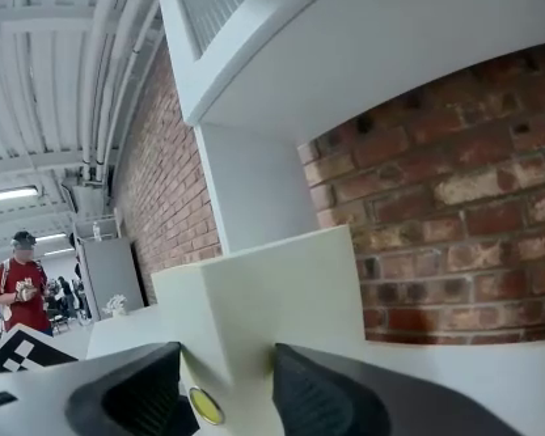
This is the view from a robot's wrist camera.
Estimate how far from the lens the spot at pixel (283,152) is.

Approximately 381mm

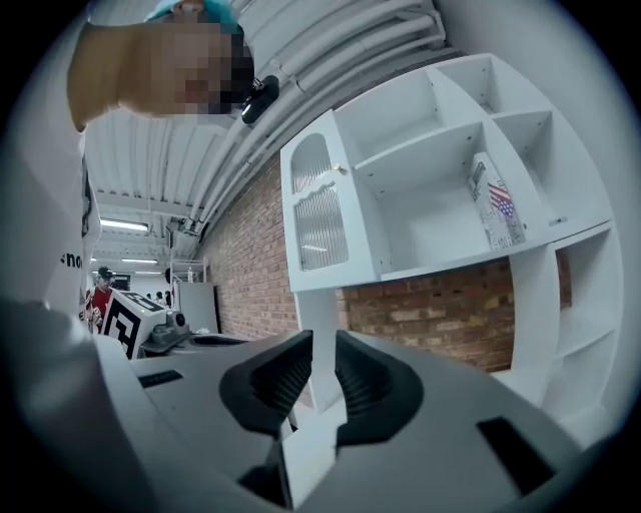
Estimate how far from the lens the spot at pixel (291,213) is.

Approximately 524mm

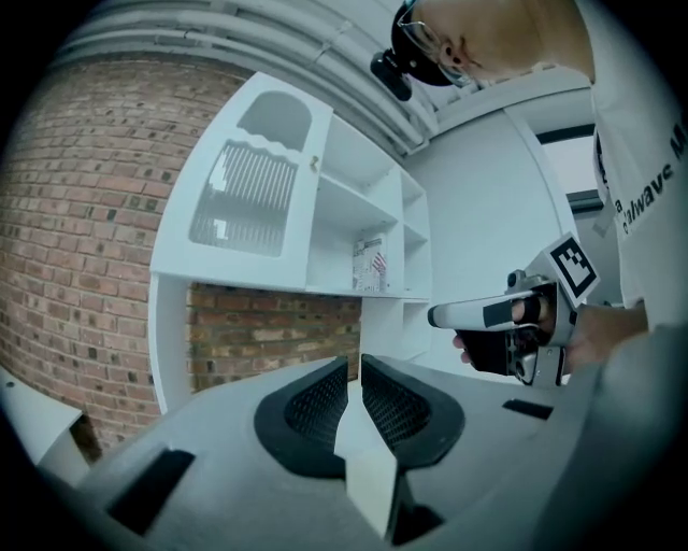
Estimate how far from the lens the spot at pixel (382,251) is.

Approximately 645mm

